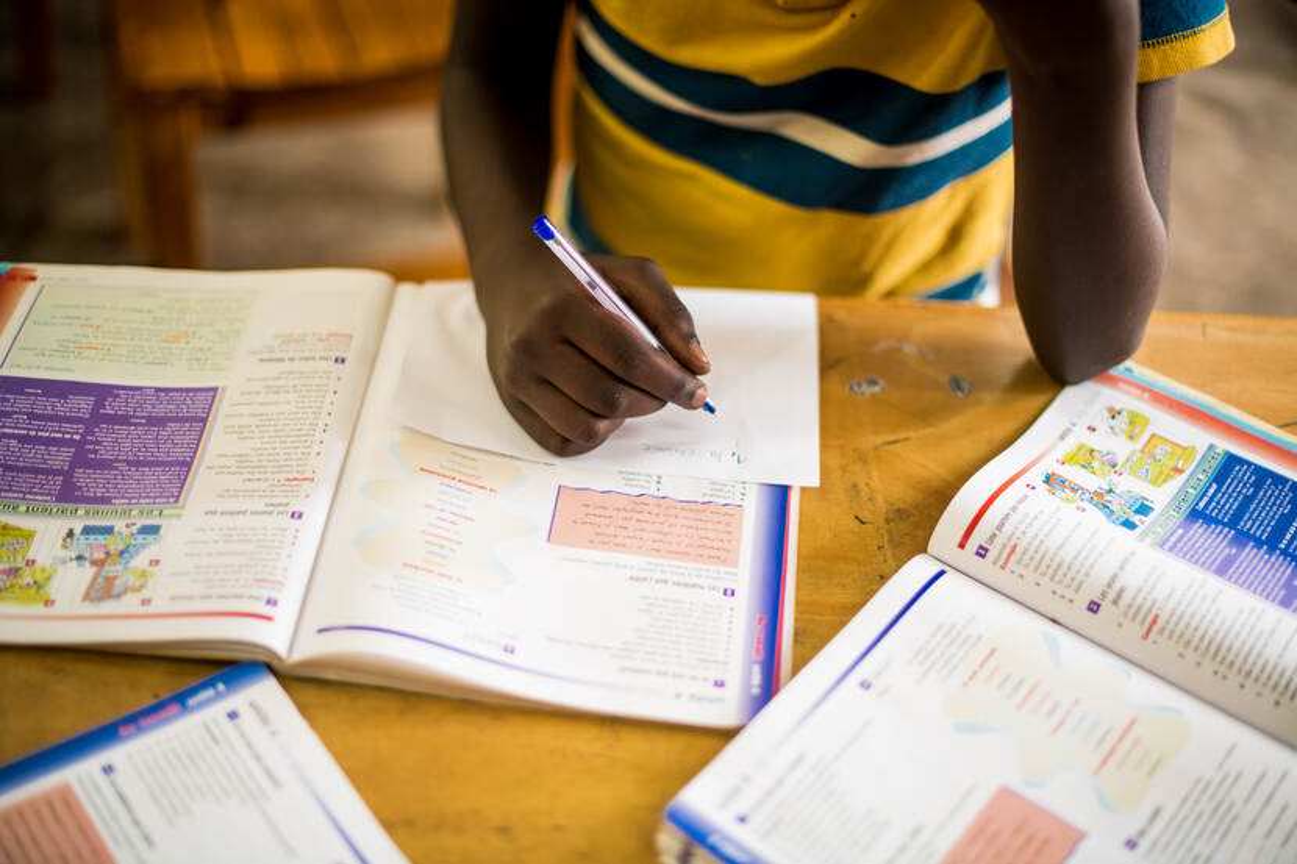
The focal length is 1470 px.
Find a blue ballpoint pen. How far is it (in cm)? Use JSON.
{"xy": [596, 283], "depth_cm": 65.0}
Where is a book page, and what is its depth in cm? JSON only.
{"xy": [547, 577], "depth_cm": 60.5}
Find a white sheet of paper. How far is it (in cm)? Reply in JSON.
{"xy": [663, 438], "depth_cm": 67.0}
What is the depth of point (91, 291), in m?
0.71
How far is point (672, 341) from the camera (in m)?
0.66
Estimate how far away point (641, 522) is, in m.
0.63
